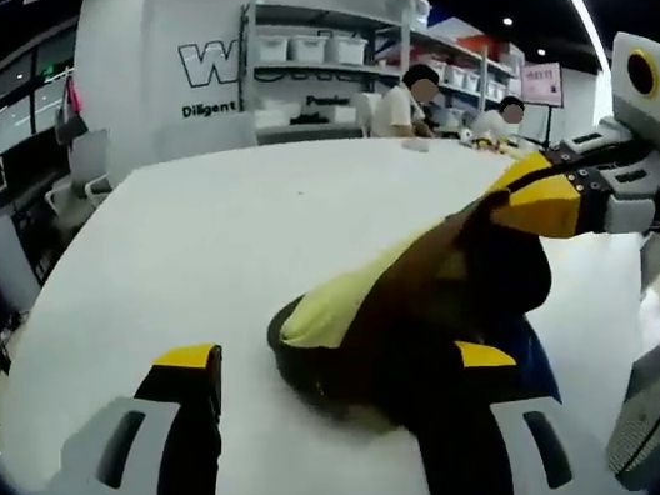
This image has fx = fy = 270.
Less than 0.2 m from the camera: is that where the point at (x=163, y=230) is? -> no
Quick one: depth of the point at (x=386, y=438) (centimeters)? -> around 13.7 cm
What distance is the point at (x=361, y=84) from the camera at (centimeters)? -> around 264.2 cm
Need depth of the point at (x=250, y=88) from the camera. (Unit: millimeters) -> around 1672 mm
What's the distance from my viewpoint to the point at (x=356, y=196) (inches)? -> around 19.4 in
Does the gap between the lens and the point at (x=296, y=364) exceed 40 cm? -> no
